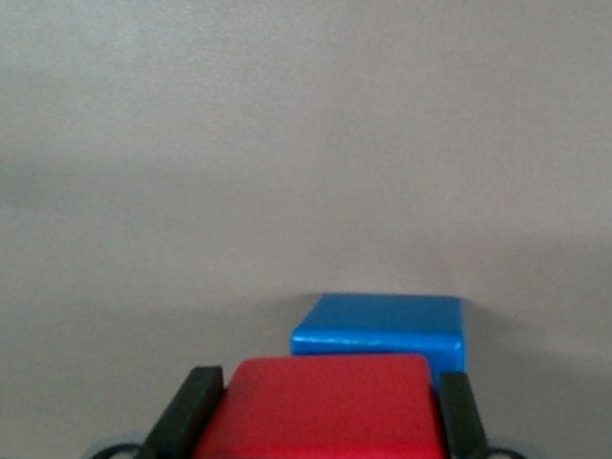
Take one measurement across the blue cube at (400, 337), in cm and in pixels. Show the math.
Real size ≈ 5.0 cm
Endpoints: (292, 335), (464, 339)
Apparent size = √((464 − 292)² + (339 − 335)²) = 172 px
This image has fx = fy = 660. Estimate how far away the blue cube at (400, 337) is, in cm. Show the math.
Distance = focal length × real size / apparent size = 660 × 5.0 / 172 = 19.2 cm
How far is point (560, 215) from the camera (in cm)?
22.8
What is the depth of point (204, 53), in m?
0.240
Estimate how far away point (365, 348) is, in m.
0.187
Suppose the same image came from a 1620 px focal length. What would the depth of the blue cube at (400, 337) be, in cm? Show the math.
Distance = focal length × real size / apparent size = 1620 × 5.0 / 172 = 47.1 cm
